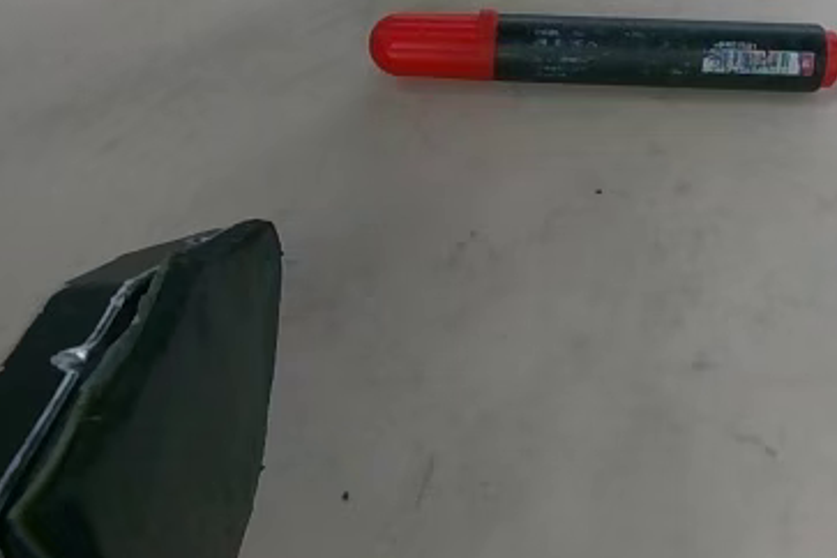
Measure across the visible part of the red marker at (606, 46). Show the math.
Physical size ≈ 1.5 cm
Opposite edges: (605, 84), (607, 20)
Apparent size = √((607 − 605)² + (84 − 20)²) = 64 px
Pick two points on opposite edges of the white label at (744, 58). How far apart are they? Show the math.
Physical size ≈ 2.5 cm
Opposite edges: (704, 58), (815, 58)
Apparent size = 815 − 704 = 111 px
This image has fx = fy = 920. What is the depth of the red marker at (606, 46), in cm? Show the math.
Depth = focal length × physical size / apparent size = 920 × 1.5 / 64 = 21.6 cm
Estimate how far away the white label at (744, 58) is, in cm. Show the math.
Depth = focal length × physical size / apparent size = 920 × 2.5 / 111 = 20.7 cm
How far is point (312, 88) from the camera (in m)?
0.21
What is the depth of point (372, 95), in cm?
21.3
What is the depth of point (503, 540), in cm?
16.1
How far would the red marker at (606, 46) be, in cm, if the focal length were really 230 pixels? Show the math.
Depth = focal length × physical size / apparent size = 230 × 1.5 / 64 = 5.4 cm
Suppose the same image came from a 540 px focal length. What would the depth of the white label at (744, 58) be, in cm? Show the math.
Depth = focal length × physical size / apparent size = 540 × 2.5 / 111 = 12.2 cm
